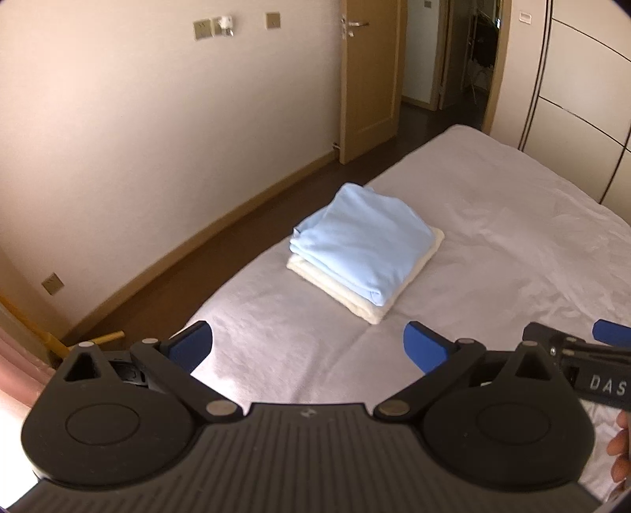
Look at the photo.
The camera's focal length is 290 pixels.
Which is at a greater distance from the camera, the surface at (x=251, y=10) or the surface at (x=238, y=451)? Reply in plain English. It's the surface at (x=251, y=10).
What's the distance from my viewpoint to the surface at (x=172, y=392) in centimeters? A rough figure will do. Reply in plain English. The camera is 7 centimeters from the surface at (x=172, y=392).
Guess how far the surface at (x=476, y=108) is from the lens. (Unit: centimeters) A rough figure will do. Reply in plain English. Its depth is about 323 centimeters.
